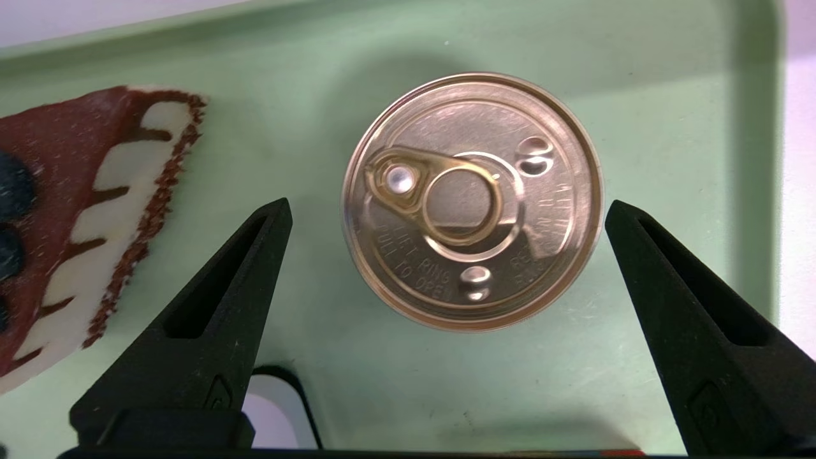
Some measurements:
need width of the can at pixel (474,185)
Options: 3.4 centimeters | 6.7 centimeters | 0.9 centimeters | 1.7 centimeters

6.7 centimeters

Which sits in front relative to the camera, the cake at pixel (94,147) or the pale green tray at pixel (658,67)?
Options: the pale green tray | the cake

the cake

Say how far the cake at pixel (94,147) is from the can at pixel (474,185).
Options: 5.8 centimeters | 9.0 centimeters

9.0 centimeters

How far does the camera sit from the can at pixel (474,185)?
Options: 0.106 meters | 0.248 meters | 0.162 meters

0.106 meters

